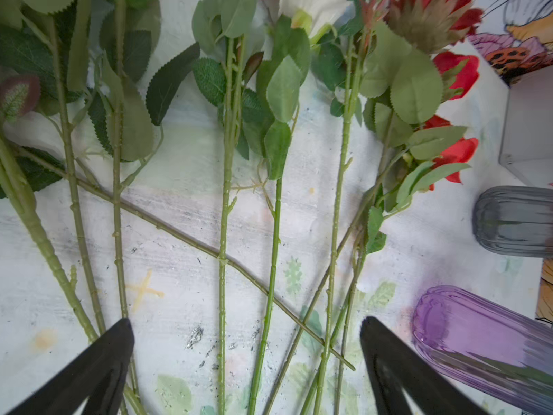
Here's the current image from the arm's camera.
Horizontal and vertical move so the jaws point at the stem at (x=50, y=20)? Left by 12.2 cm, then up by 11.6 cm
Which way and how far, horizontally and vertically, to line the fingers up with the white bloom? Right by 5.2 cm, then up by 12.9 cm
How far does the TCP still need to travel forward to reach the level of the white bloom? Approximately 16.9 cm
what's the forward distance to the stem at (x=50, y=20) from the fingertips along the gripper's axis Approximately 11.2 cm
